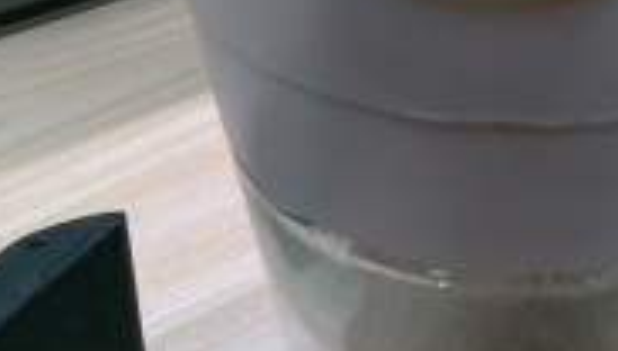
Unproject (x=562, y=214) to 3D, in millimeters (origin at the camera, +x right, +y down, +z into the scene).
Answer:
(26, 4, 71)

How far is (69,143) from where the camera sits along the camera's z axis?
276 millimetres

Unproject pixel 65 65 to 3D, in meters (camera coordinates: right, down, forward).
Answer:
(-0.097, -0.044, 0.320)

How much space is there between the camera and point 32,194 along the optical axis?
0.256m

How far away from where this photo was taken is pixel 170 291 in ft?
0.698

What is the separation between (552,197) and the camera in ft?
0.230

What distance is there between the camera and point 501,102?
2.51 inches

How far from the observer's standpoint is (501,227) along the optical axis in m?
0.074

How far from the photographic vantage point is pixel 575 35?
0.058m

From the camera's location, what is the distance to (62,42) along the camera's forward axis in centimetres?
33.9

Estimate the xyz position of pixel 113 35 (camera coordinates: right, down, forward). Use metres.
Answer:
(-0.083, -0.060, 0.337)

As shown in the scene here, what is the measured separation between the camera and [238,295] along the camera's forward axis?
0.208 m
